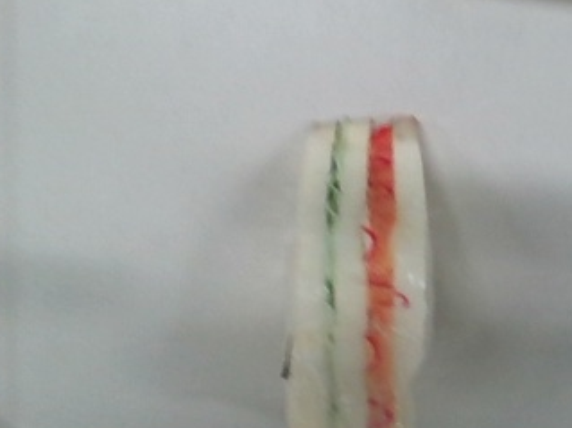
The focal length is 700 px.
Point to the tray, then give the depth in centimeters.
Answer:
(131, 149), 32.0 centimeters

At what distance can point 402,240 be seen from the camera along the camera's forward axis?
10.43 inches

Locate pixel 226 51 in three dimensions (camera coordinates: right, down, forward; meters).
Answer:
(-0.024, -0.069, 0.304)

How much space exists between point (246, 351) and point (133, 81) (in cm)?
13.4

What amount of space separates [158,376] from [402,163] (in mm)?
160

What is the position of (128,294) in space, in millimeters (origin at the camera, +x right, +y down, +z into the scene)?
(-72, 38, 337)

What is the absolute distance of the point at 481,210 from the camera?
1.001 ft

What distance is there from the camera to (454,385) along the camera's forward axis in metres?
0.327

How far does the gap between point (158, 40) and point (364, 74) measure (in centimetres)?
8.9

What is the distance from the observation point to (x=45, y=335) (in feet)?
1.141

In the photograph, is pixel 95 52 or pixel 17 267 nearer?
pixel 95 52

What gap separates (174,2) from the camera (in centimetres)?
30.3

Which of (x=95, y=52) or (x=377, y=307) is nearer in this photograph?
(x=377, y=307)

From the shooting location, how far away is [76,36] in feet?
1.022

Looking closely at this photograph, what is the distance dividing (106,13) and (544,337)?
0.797 feet

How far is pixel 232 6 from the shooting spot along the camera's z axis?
0.984 feet

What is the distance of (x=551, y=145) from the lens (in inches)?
11.58

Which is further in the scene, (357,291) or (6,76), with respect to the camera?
(6,76)

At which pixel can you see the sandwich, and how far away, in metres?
[361,301], 0.254 metres
